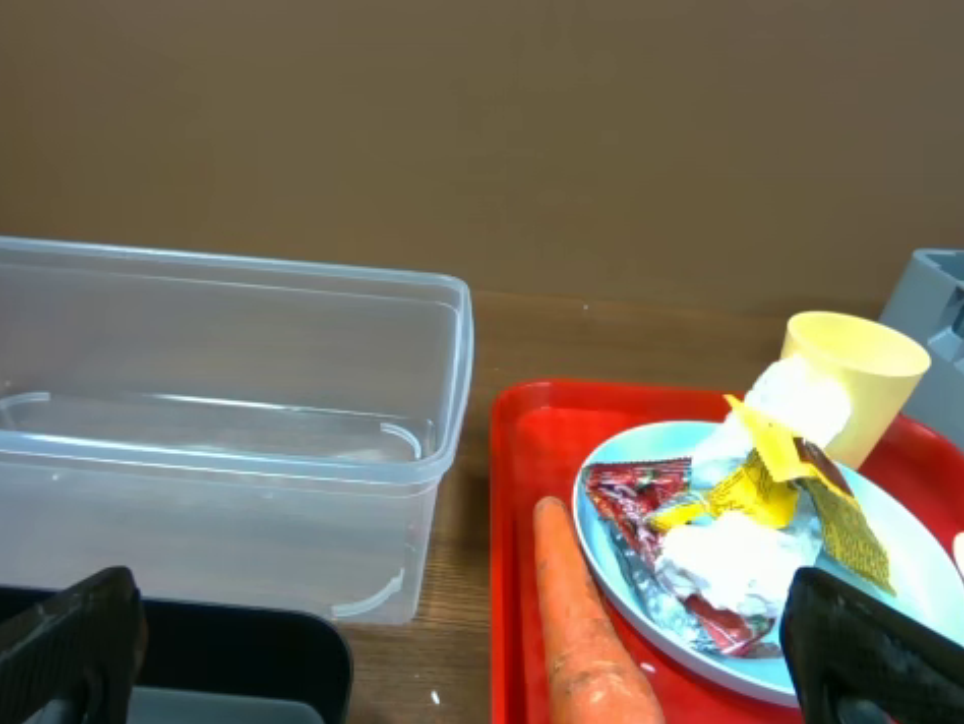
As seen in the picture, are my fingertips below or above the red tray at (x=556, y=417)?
below
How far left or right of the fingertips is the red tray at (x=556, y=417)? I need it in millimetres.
58 right
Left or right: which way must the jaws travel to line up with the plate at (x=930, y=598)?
right
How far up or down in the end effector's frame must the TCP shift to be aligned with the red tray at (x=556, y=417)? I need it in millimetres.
151 down
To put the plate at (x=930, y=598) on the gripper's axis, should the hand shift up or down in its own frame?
down
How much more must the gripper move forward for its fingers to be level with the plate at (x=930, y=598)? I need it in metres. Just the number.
0.156
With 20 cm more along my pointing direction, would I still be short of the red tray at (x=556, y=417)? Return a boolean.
true
